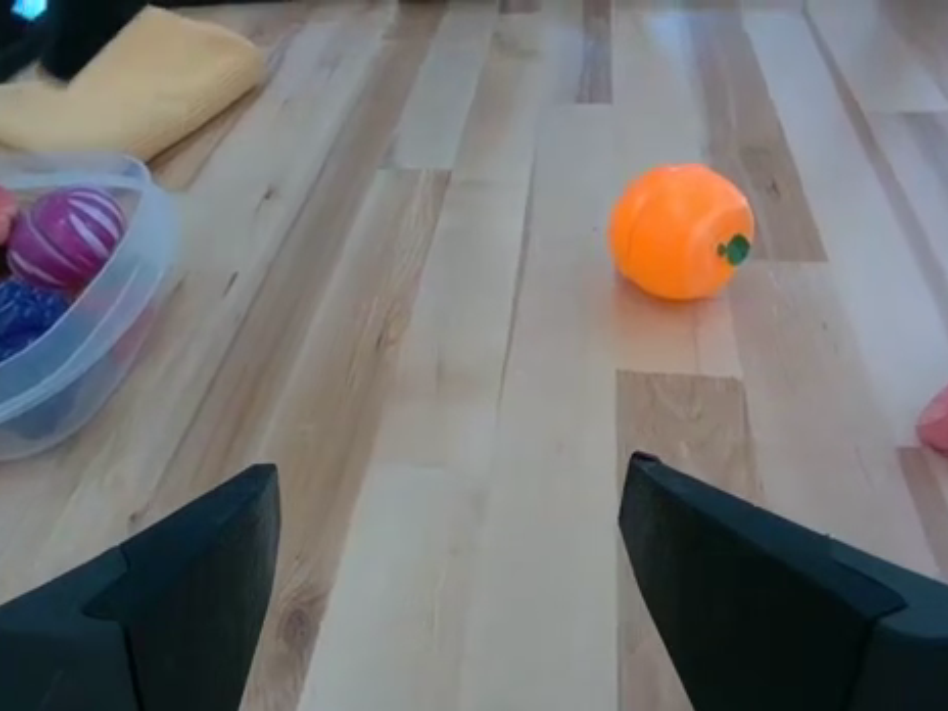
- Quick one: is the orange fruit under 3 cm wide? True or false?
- False.
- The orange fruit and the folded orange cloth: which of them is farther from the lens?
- The folded orange cloth.
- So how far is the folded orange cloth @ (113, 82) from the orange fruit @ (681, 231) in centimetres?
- Roughly 39.6 cm.
